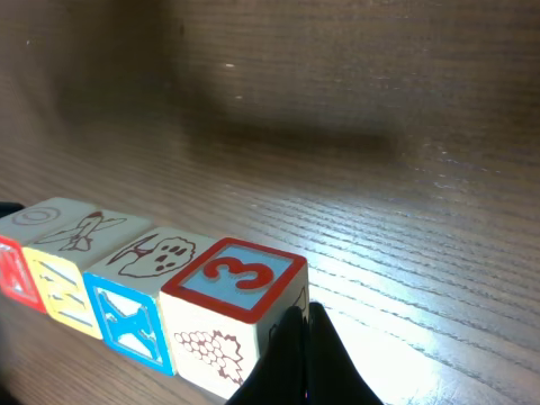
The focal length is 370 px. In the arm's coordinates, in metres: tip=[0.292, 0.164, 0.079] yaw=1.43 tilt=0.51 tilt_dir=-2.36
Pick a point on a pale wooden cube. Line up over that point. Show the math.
Pale wooden cube: at (228, 296)
Spot straight below the gripper: (371, 252)
Error right in the image ≈ -0.016 m
Error up in the image ≈ 0.010 m (measured in the arm's xy plane; from this camera angle, the point appears below the landing spot)
Image right, in the arm's axes = (cos(yaw), sin(yaw)) = (cos(1.43), sin(1.43)) = (0.140, 0.990)
Image up, in the arm's axes = (-sin(yaw), cos(yaw)) = (-0.990, 0.140)
Move = error right · image right + error up · image up = -0.016 · (0.140, 0.990) + 0.010 · (-0.990, 0.140) = (-0.012, -0.014) m
Goal = tip + move = (0.292, 0.164) + (-0.012, -0.014) = (0.280, 0.150) m
Distance to move = √((-0.012)² + (-0.014)²) = 0.018 m
Lined up before the move (within 0.02 m)? 0.018 < 0.02, so yes
